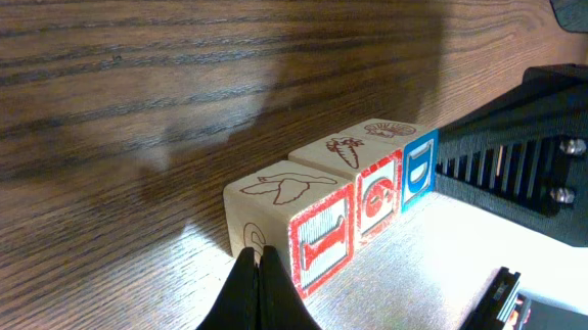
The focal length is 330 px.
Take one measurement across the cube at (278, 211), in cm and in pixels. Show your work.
Actual size: about 4.6 cm
Endpoints: (233, 183), (351, 255)
Size in pixels = sqrt((351 - 233)^2 + (255 - 183)^2) = 138 px
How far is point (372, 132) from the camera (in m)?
0.142
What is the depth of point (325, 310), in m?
0.167
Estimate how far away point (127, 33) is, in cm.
8.2
